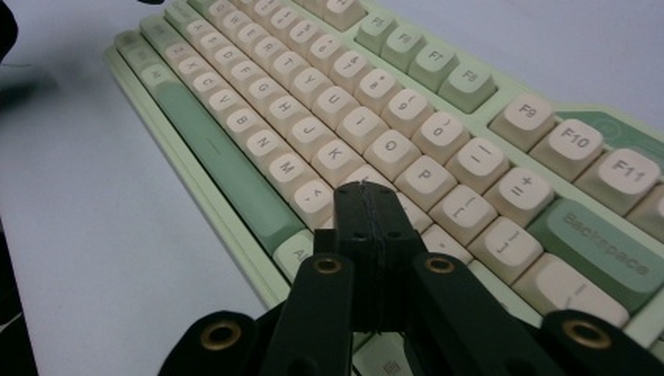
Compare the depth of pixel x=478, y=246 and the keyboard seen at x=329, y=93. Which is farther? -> The keyboard seen at x=329, y=93.
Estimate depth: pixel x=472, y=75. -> 14.5 cm.
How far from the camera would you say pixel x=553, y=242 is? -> 11.2 cm.
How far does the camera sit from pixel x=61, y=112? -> 23.3 cm.
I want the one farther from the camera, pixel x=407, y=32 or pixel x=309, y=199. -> Pixel x=407, y=32.
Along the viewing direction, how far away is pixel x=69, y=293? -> 16.3 cm.
